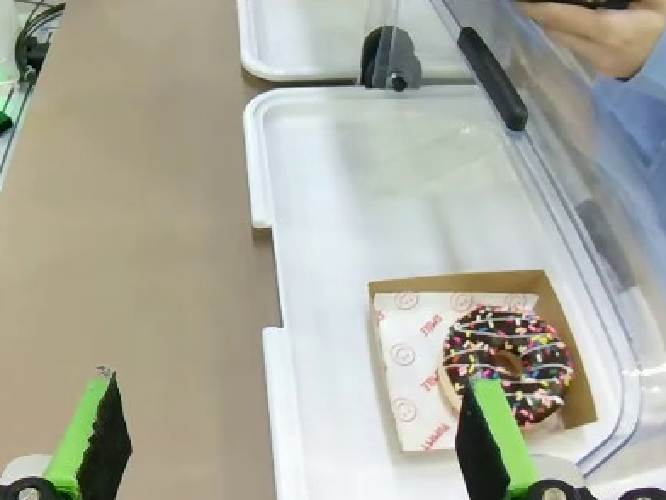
**What's the depth to the sprinkled donut seen at [505, 361]?
A. 41 centimetres
B. 77 centimetres**
A

**Can you tell how far the surface at [175, 363] is from the camera?
A. 111 centimetres
B. 43 centimetres
C. 69 centimetres**
B

**Where along the depth axis is the surface at [598, 21], counting from the camera?
A. 34 centimetres
B. 17 centimetres
C. 69 centimetres
D. 8 centimetres**
A

